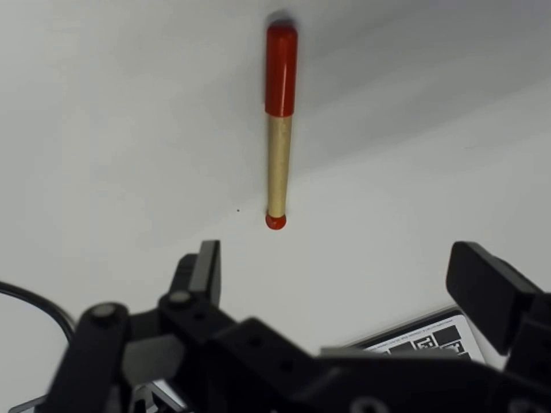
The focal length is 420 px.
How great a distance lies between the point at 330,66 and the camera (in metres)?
0.237

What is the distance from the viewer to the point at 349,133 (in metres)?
0.262

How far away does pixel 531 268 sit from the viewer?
1.130 feet

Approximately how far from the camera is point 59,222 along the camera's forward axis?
0.279 meters

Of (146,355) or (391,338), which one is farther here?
(391,338)

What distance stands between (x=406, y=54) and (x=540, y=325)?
176mm

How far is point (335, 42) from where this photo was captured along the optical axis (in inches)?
9.04

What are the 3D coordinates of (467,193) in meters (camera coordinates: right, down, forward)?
(0.132, -0.009, 0.298)

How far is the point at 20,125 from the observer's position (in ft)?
0.779

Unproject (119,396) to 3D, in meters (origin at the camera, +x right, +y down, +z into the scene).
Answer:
(-0.032, 0.039, 0.085)

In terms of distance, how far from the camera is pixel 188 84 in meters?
0.234

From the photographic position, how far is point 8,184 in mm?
259

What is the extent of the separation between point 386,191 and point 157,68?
167 mm

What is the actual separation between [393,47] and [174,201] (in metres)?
0.162

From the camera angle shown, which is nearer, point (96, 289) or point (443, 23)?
point (443, 23)

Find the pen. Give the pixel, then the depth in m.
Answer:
(279,149), 0.254 m

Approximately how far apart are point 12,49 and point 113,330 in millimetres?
187

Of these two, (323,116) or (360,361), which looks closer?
(360,361)
